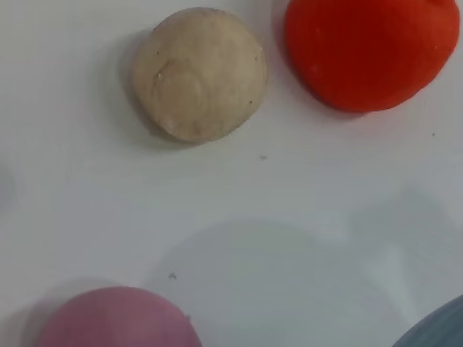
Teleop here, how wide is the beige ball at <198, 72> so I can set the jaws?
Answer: Looks like 5.7 centimetres.
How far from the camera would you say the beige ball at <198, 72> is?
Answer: Somewhere near 28.4 centimetres.
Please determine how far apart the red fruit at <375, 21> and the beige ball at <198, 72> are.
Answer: The distance is about 9.4 centimetres.
